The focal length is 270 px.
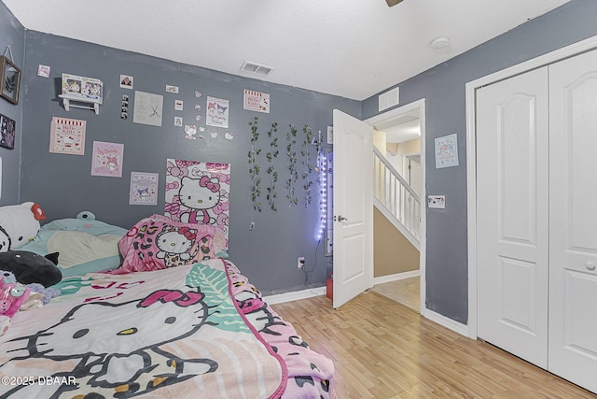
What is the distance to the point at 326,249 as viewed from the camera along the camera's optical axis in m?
3.28

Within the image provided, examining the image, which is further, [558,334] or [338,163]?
[338,163]

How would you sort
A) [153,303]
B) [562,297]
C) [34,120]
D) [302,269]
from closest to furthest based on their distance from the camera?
1. [153,303]
2. [562,297]
3. [34,120]
4. [302,269]

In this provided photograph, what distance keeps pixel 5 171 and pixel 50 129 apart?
0.46m

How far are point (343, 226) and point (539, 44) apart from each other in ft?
6.95

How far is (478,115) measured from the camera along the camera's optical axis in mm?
2264

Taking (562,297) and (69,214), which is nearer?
(562,297)

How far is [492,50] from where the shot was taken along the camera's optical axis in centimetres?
217

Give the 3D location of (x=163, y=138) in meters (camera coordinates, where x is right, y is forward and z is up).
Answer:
(-1.27, 2.52, 0.57)

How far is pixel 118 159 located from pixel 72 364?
198cm

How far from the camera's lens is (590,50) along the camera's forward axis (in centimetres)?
167

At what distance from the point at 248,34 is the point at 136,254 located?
6.18ft

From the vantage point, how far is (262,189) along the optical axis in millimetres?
2930

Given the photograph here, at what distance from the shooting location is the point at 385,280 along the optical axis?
3.80 meters

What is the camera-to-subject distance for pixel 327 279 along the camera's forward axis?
3150 mm

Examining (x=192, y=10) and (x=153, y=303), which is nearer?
(x=153, y=303)

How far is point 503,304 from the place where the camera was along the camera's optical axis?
2078 millimetres

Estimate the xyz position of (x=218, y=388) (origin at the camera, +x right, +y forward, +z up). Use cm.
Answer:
(-22, 73, -51)

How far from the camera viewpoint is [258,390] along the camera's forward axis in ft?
2.45

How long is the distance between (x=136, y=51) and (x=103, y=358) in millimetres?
2565

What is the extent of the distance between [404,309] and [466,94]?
2.17 metres

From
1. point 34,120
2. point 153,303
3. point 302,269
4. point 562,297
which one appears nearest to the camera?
point 153,303

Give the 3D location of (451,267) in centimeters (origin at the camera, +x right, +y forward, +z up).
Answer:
(140, 246, -63)
